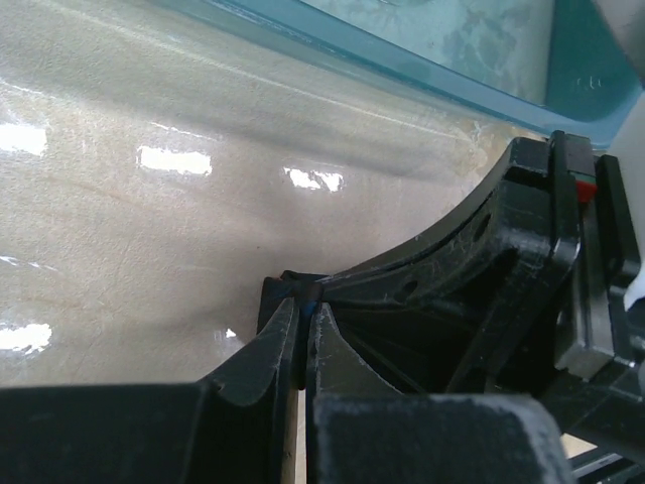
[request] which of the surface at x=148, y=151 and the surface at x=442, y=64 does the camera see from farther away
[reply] The surface at x=442, y=64
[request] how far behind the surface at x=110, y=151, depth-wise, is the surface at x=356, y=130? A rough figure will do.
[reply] About 5 cm
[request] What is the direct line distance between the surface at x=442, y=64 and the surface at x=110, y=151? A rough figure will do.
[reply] About 18 cm
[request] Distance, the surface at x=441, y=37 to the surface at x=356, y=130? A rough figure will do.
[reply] About 8 cm
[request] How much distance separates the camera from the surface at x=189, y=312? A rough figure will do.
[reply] About 17 cm
